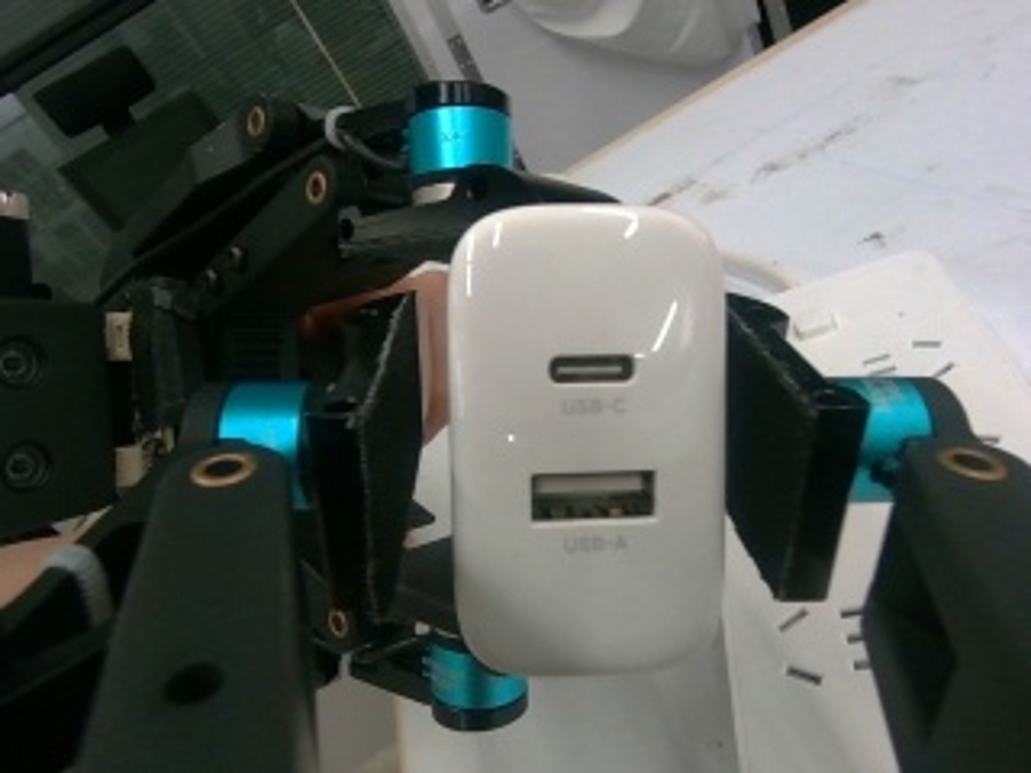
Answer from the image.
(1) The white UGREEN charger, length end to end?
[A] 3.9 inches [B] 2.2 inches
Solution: B
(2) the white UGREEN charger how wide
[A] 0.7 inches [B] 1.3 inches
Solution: B
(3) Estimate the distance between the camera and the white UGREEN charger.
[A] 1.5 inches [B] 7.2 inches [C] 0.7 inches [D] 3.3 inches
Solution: D
